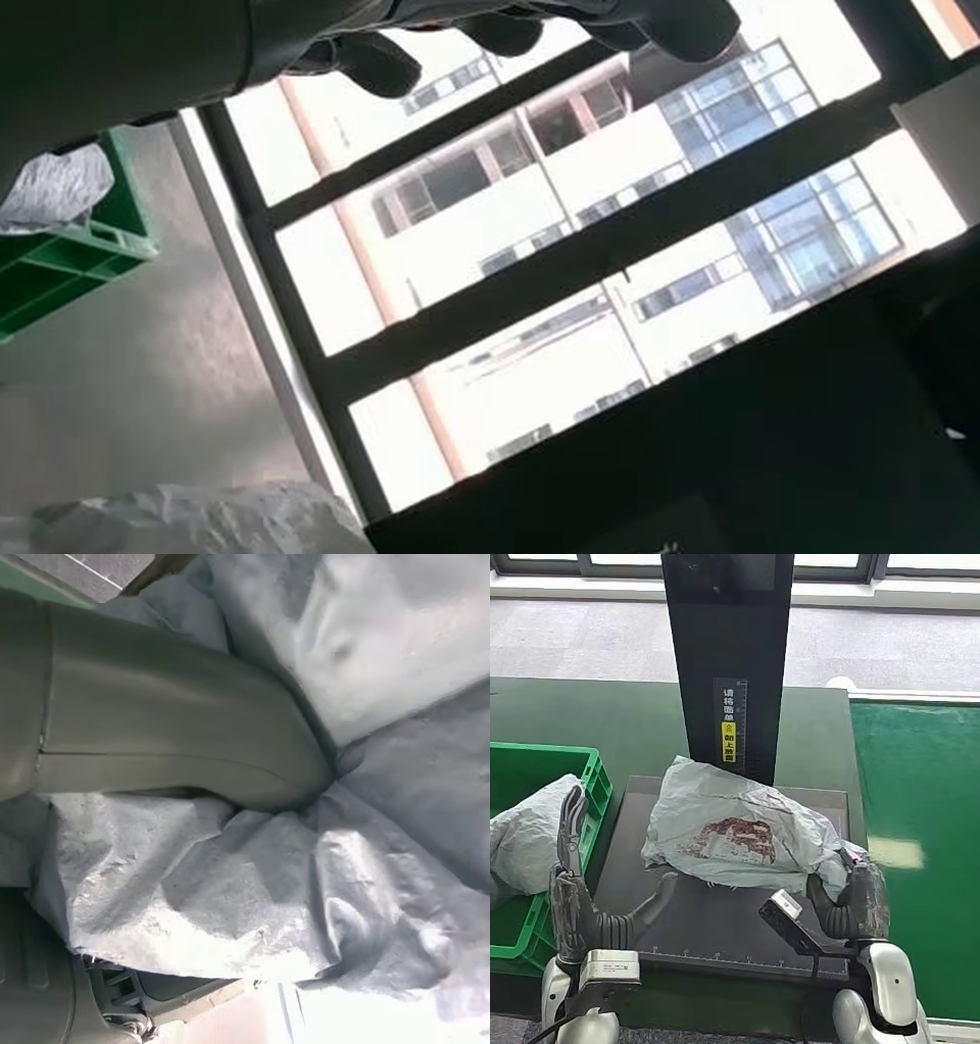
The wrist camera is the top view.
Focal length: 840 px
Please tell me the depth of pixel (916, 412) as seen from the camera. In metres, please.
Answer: 0.320
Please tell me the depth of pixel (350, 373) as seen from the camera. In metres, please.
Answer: 2.094
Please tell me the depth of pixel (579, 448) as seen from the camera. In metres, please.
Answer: 0.347
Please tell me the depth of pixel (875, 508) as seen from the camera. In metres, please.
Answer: 0.318
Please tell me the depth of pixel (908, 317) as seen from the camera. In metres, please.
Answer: 0.327
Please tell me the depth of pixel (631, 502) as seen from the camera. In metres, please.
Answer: 0.339
